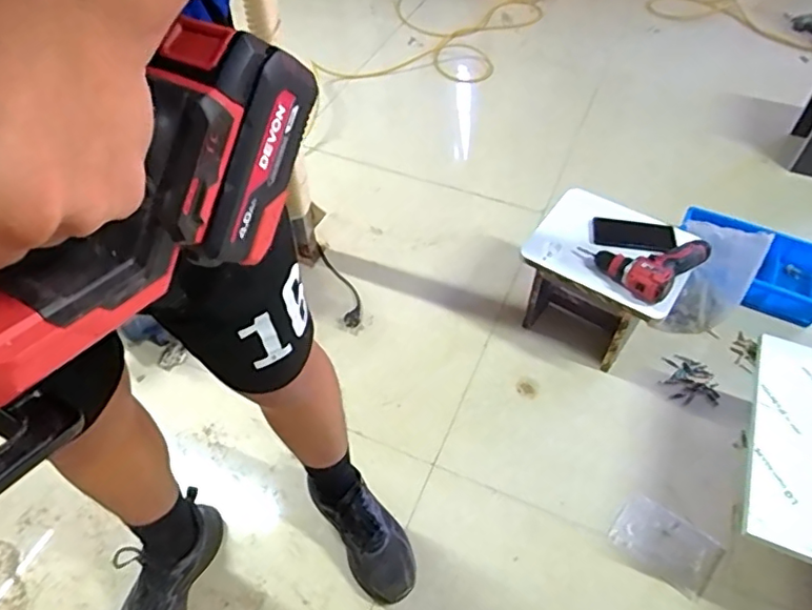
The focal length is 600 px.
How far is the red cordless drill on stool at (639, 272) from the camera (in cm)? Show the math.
Edges: (593, 263), (711, 252)
Real span across the line of sight ≈ 23.5 cm
Span in the image = sqrt((711 - 593)^2 + (263 - 252)^2) = 119 px
Distance from the camera = focal length * real span / span in the image = 600 * 23.5 / 119 = 118.5 cm
